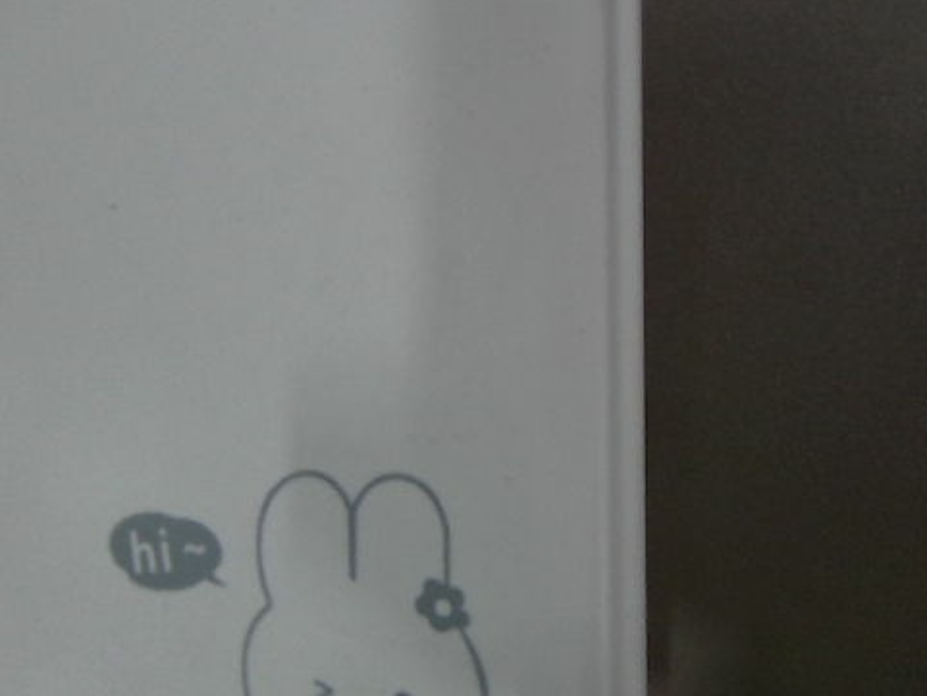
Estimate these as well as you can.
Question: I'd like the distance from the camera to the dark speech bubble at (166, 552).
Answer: 7.7 inches

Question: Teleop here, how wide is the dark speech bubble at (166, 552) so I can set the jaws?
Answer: 0.7 inches

